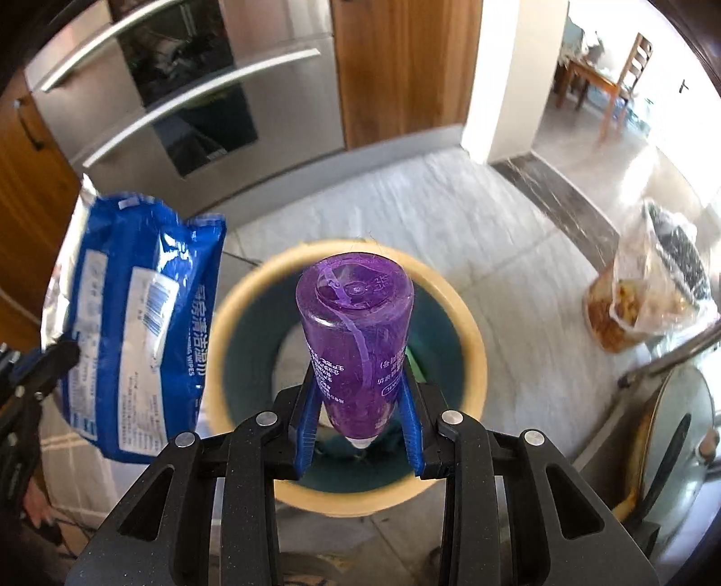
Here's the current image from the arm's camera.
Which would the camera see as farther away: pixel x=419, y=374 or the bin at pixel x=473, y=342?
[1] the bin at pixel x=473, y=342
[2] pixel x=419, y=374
2
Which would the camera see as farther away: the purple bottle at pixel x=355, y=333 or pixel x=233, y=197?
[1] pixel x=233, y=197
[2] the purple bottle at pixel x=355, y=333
1
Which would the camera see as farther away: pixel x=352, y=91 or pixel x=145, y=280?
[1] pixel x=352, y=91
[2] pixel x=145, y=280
1
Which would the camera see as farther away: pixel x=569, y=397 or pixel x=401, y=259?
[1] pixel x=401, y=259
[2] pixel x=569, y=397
2
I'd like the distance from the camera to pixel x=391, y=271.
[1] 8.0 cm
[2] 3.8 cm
1
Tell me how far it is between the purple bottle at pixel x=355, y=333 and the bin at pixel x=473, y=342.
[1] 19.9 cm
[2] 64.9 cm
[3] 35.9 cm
1
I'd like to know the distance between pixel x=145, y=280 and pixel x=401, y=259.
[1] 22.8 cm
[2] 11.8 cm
1
